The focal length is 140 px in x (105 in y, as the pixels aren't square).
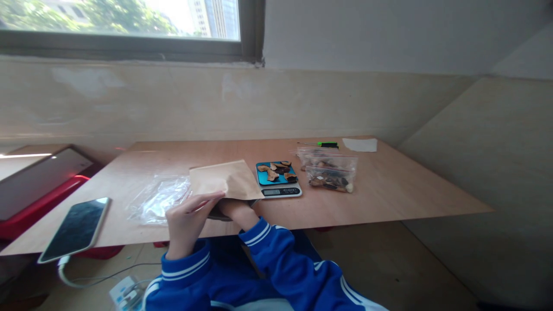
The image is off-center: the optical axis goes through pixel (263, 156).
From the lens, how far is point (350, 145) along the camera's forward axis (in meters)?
0.680

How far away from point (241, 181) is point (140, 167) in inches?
17.26

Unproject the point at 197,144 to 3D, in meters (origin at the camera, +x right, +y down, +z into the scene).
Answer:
(-0.317, -0.077, 0.658)

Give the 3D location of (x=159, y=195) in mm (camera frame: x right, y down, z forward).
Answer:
(-308, 153, 408)

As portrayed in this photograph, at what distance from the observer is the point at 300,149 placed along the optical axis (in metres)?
0.566

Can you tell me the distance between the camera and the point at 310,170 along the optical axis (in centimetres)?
48.8

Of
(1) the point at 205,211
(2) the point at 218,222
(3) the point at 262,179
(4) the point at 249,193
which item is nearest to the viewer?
(1) the point at 205,211

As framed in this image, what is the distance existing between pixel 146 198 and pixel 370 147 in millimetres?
910

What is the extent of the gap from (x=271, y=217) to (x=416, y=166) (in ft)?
2.162

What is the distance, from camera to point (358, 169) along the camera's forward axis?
1.703 ft

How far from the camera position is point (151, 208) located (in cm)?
36.9

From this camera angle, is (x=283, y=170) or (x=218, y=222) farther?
(x=283, y=170)

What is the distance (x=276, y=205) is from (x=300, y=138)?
47.8 cm

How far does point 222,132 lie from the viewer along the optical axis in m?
0.660

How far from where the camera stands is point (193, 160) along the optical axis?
1.848 feet

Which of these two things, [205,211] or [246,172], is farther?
[246,172]

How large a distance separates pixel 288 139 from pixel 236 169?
1.364 ft

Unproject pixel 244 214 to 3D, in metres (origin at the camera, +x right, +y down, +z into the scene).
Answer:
(-0.039, 0.154, 0.273)

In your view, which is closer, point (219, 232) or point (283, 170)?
point (219, 232)

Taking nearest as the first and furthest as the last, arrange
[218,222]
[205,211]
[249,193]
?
[205,211], [249,193], [218,222]

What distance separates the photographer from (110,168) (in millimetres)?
504

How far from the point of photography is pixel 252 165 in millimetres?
538

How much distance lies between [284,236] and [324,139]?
0.620 meters
